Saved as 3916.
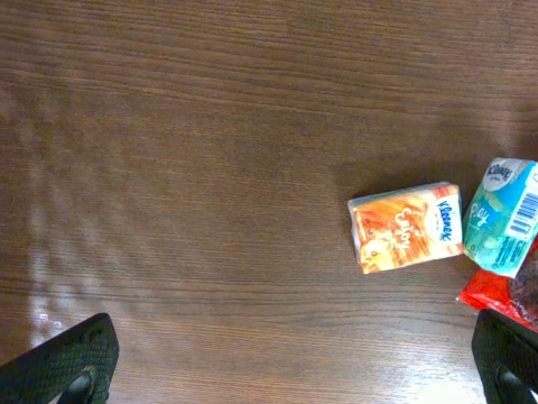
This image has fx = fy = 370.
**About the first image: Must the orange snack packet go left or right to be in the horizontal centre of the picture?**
left

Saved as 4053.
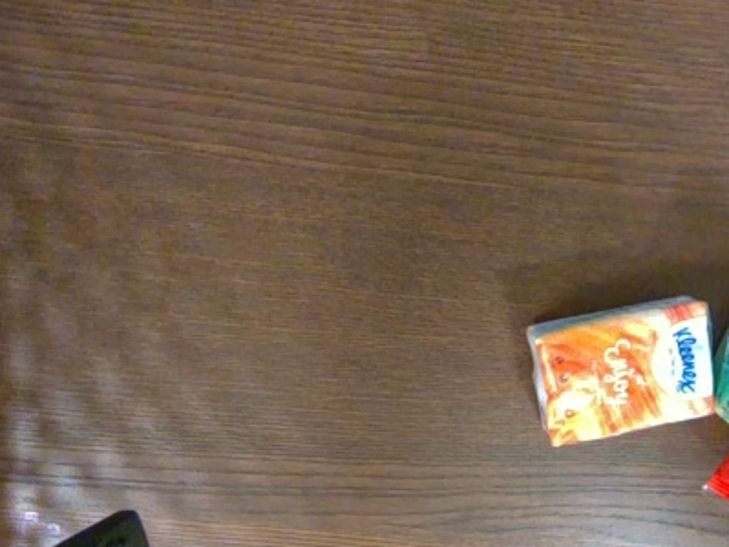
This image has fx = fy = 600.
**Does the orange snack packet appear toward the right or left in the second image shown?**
right

